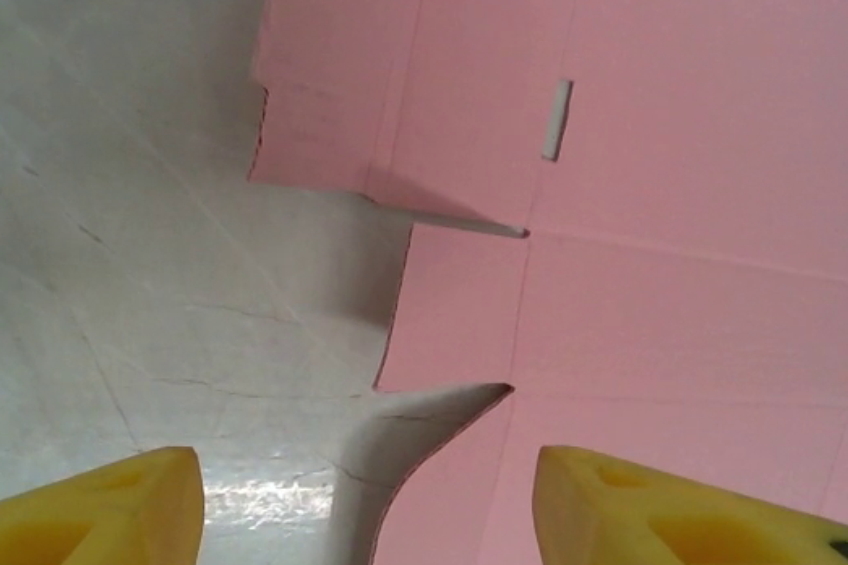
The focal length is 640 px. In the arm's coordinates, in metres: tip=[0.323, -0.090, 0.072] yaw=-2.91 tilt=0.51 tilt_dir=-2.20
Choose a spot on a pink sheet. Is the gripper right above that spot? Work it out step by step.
Pink sheet: pixel (686, 319)
Going straight down, the gripper lands at: (273, 371)
Offset right in the picture ≈ 0.124 m
Offset up in the picture ≈ -0.001 m
Picture right, in the arm's axes = (cos(yaw), sin(yaw)) = (cos(-2.91), sin(-2.91)) = (-0.973, -0.230)
Picture up, in the arm's axes = (-sin(yaw), cos(yaw)) = (0.230, -0.973)
Move = offset right × picture right + offset up × picture up = 0.124 × (-0.973, -0.230) + (-0.001) × (0.230, -0.973) = (-0.121, -0.028) m
New position = tip + move = (0.323, -0.090) + (-0.121, -0.028) = (0.202, -0.118) m
Length of the move = √((-0.121)² + (-0.028)²) = 0.124 m
Lined up (within 0.02 m)? 0.124 ≥ 0.02, so no
